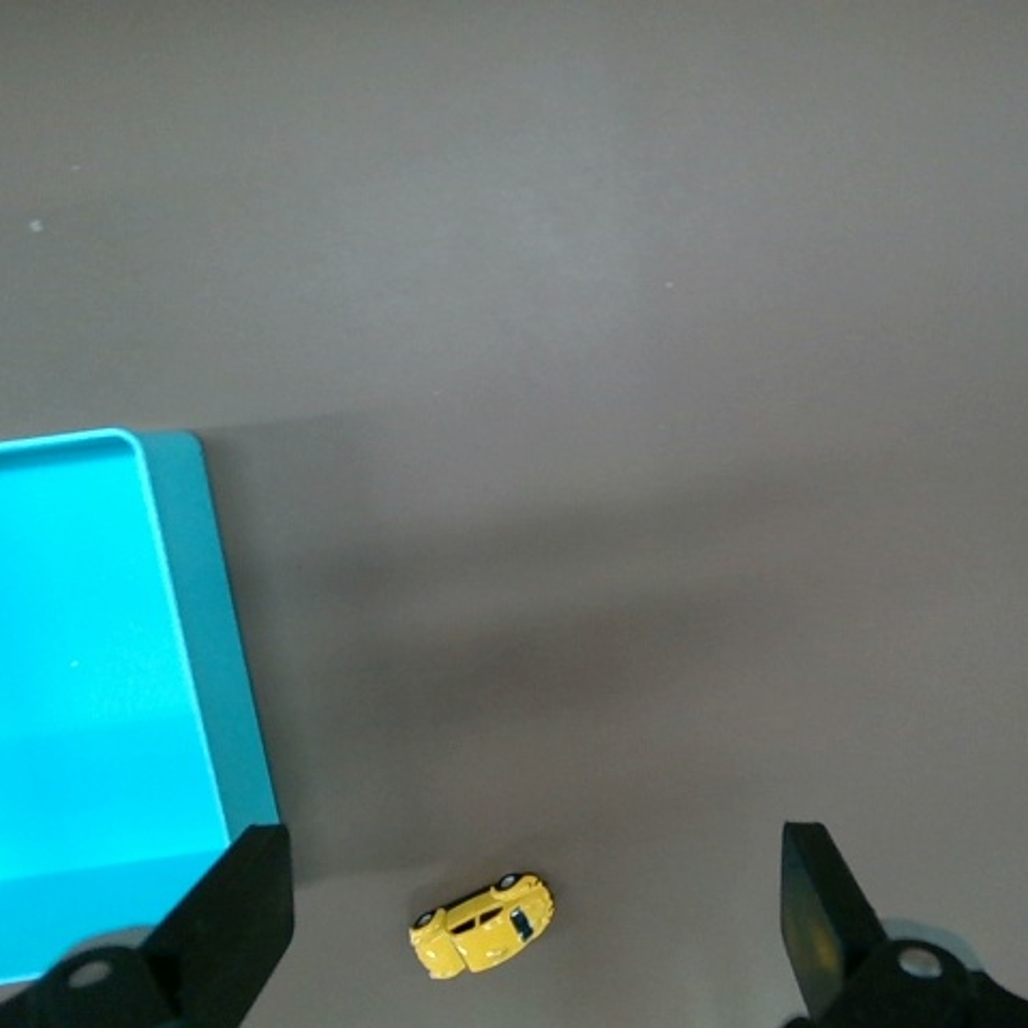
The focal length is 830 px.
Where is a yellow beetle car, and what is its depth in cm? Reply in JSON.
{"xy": [482, 930], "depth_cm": 58.9}
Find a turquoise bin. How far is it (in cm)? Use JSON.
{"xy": [82, 759], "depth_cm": 57.1}
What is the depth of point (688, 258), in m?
0.532
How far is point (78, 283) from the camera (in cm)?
50.8
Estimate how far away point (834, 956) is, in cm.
11.5
